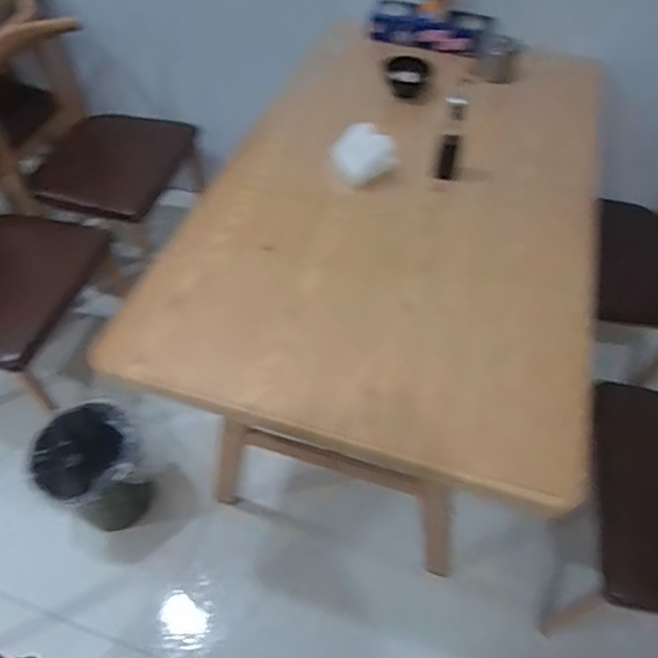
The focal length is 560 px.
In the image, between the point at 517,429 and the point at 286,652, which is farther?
the point at 286,652

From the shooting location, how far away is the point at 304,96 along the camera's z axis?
1146mm

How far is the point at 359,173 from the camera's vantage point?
3.409 feet

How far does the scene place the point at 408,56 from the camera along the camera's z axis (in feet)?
4.106

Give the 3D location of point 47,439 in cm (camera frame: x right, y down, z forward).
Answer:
(-62.1, 24.5, 123.7)

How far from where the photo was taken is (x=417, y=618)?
1.252 meters

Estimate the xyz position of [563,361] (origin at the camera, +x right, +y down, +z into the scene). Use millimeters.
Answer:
(337, 46, 805)

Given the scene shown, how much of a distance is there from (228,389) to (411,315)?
0.297m

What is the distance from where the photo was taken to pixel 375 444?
746 millimetres

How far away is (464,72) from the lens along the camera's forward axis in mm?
1235

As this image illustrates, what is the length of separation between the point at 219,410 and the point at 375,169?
537 millimetres

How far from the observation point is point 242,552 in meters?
1.365

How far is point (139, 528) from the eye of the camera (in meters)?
1.378

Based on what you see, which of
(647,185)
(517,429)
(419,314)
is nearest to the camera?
(517,429)

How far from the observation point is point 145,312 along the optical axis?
0.878m

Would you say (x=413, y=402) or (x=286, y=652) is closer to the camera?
(x=413, y=402)

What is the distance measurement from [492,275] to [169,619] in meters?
1.053

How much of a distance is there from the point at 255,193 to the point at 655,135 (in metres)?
0.928

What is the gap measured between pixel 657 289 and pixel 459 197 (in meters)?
0.578

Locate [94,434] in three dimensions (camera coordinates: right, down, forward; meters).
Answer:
(-0.542, 0.244, 1.293)

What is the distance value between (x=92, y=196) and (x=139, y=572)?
0.997 metres

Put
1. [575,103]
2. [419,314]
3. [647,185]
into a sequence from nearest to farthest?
[419,314] → [575,103] → [647,185]
